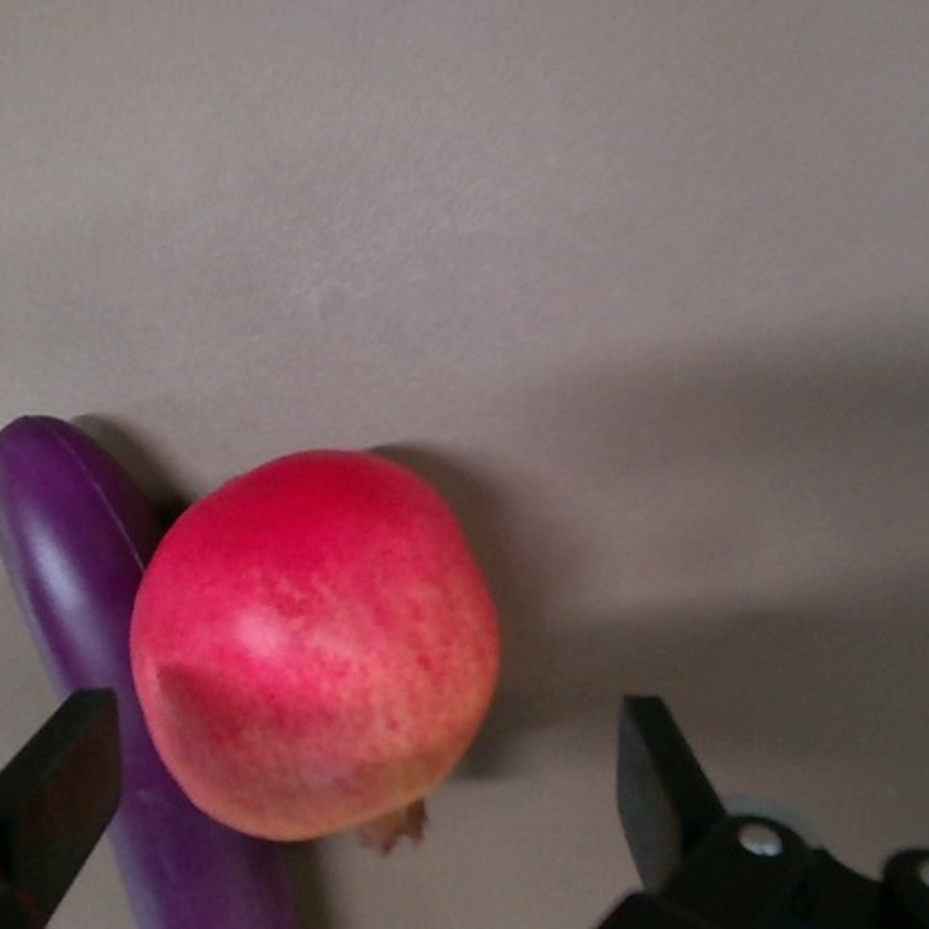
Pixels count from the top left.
- lateral correction for the eggplant at pixel (75, 536): Left
- the red fruit at pixel (312, 644) depth value: 5.9 inches
- planar end effector move to the red fruit at pixel (312, 644): 0.4 inches to the left, 0.7 inches up
- fingertip advance needed to reach the eggplant at pixel (75, 536): 1.6 inches
- in-hand camera vertical offset from the gripper axis to the eggplant at pixel (75, 536): 1.0 inches up
